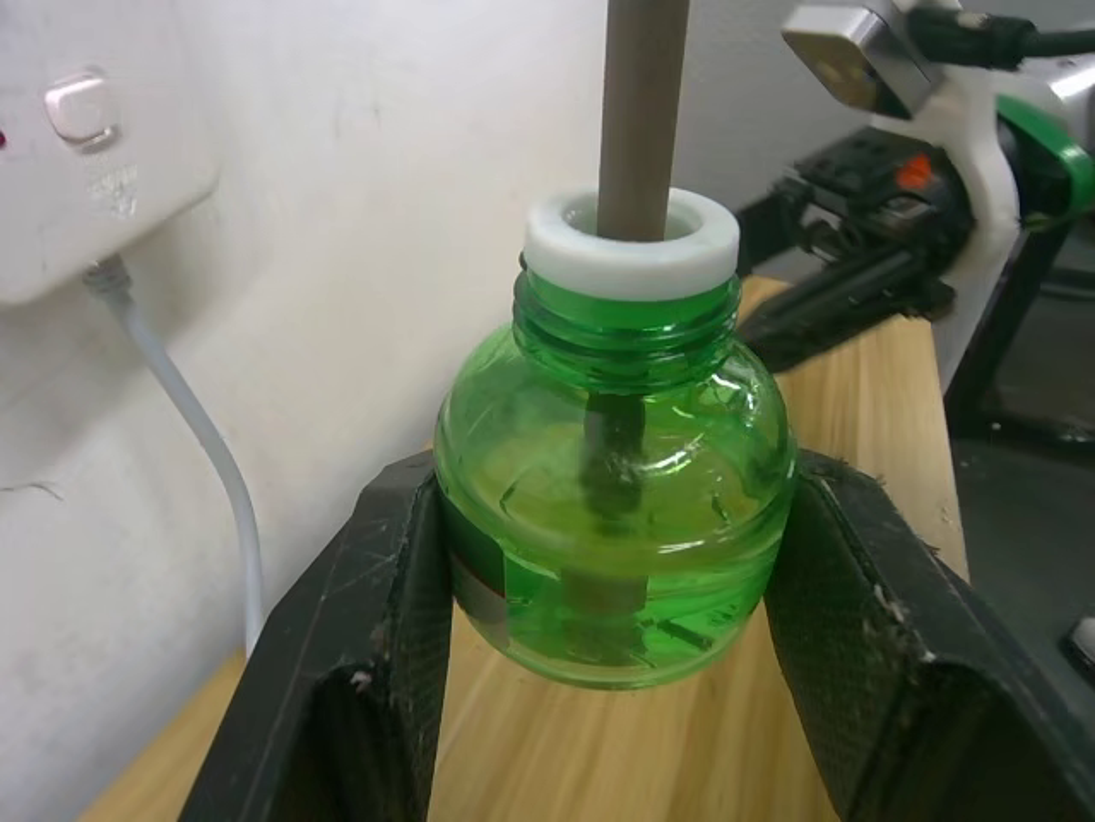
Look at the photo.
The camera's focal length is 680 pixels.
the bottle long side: 59 mm
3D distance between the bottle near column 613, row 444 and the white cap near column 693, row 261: 21 mm
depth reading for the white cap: 63 mm
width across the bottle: 41 mm
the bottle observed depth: 71 mm
